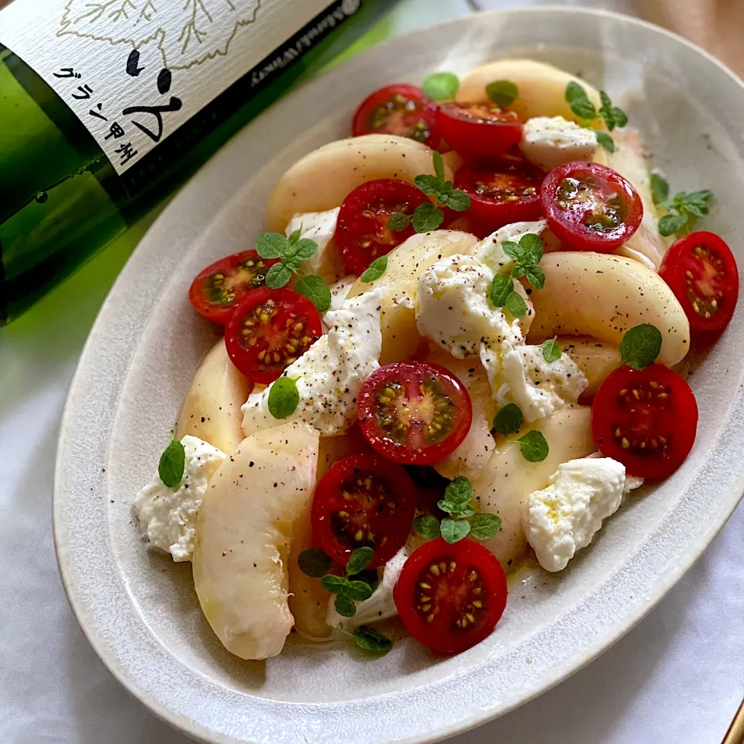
[request] how wide is the sliced white peach seen at <253, 539>, more than 5 centimetres? Answer yes or no.
[reply] no
[request] Check the length of the caprese salad seen at <436, 366>. (in cm)
[reply] 17.9
[request] What's your best estimate of how long the fresh herb leaf seen at <172, 464> is? (in cm)
[reply] 1.3
[request] Before I pick it up, is the halved cherry tomato seen at <645, 420> wider than 1 centimetre? Answer yes or no.
[reply] yes
[request] How much is the width of the fresh herb leaf seen at <172, 464>? (in cm)
[reply] 0.7
[request] Estimate the real-world distance between the caprese salad seen at <436, 366> and the halved cherry tomato seen at <645, 420>. (in cm)
[reply] 5.9
[request] What's the minimum gripper opening that fits around the caprese salad seen at <436, 366>? (in cm)
[reply] 12.4
